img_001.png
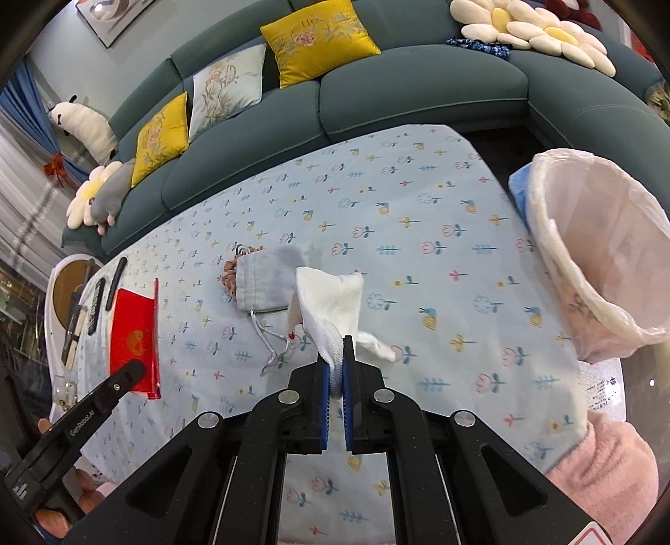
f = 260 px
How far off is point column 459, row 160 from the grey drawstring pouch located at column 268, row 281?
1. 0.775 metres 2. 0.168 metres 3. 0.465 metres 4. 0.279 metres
4. 0.279 metres
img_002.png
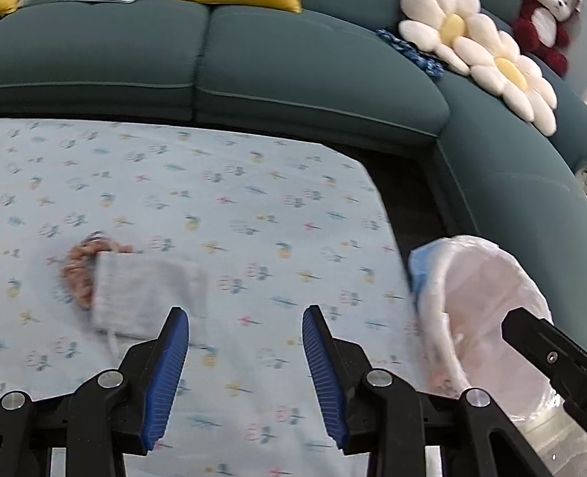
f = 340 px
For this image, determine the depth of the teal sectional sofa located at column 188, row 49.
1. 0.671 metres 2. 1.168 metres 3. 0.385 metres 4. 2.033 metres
1. 0.671 metres
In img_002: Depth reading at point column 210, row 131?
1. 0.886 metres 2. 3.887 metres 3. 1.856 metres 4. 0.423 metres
4. 0.423 metres
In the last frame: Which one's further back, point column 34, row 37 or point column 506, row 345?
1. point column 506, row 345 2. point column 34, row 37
2. point column 34, row 37
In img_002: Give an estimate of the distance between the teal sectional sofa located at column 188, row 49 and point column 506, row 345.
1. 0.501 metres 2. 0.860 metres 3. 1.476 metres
2. 0.860 metres
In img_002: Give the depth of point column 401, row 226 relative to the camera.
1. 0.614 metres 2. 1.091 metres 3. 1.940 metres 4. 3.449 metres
2. 1.091 metres
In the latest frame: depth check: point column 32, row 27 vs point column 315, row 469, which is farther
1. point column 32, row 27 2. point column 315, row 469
1. point column 32, row 27
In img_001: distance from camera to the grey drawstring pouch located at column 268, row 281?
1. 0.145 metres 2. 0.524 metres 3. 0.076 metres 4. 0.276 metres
4. 0.276 metres
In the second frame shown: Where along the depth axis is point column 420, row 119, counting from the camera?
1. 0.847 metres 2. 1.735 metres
1. 0.847 metres
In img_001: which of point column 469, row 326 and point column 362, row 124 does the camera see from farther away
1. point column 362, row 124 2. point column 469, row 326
1. point column 362, row 124
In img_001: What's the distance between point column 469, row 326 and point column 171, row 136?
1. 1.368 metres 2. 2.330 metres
1. 1.368 metres
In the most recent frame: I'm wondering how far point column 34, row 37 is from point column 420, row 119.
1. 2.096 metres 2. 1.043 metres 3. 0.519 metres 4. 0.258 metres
2. 1.043 metres
